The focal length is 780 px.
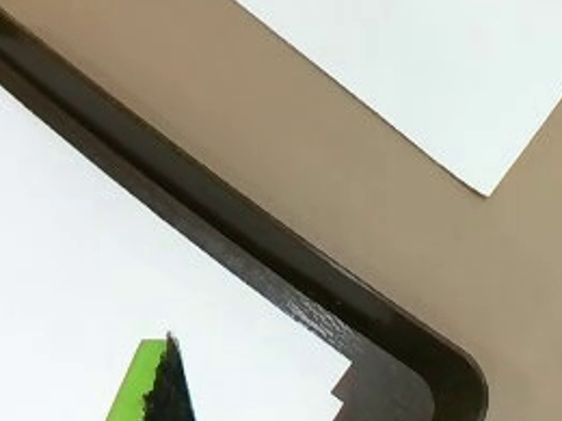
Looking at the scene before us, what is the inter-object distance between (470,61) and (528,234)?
0.117 m

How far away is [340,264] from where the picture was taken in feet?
1.404

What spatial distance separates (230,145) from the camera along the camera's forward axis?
0.451m

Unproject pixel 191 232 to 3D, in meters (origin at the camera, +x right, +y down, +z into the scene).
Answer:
(-0.050, 0.012, 0.432)

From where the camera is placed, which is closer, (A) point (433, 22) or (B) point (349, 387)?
(B) point (349, 387)

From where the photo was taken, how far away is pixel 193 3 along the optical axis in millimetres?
474

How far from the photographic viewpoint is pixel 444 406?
16.38 inches

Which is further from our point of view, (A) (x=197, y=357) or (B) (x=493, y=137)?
(B) (x=493, y=137)

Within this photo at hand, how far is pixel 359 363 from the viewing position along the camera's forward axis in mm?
420

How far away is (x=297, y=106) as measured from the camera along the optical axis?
461 mm

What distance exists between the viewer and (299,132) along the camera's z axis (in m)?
0.457

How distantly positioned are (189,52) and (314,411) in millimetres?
223

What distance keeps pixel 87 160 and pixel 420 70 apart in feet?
0.689

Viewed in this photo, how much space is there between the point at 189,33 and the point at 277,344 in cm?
19.5

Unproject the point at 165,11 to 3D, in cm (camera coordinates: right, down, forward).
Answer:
(-7.4, -12.2, 47.1)

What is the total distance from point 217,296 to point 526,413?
18.7 cm

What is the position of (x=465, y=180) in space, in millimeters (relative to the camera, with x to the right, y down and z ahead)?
(110, -17, 457)

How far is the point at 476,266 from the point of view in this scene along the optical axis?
1.457 ft

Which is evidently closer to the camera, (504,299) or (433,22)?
(504,299)

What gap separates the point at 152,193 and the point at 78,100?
0.071 m

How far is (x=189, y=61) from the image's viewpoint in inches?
18.24
